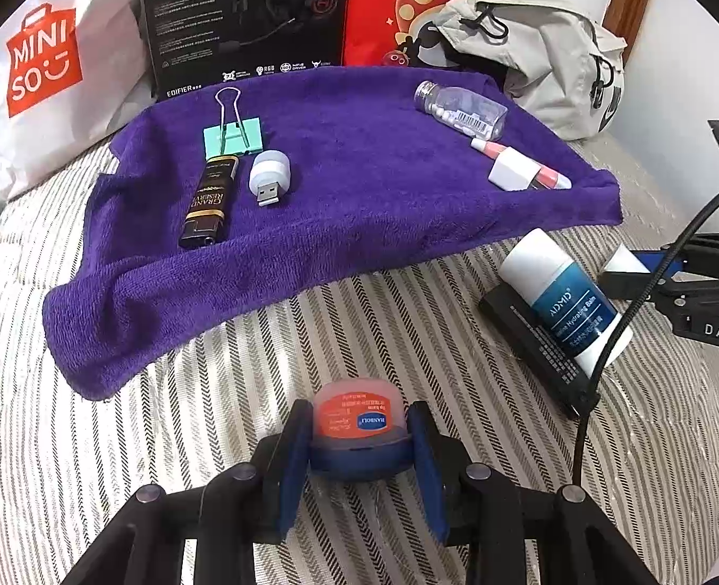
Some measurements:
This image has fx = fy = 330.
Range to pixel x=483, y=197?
about 150 mm

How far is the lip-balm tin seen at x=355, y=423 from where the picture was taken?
about 103 mm

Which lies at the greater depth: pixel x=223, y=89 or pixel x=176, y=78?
pixel x=176, y=78

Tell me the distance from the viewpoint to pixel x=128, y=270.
about 109 mm

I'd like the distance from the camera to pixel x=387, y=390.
about 114 mm

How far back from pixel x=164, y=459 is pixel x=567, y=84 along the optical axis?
about 139 mm

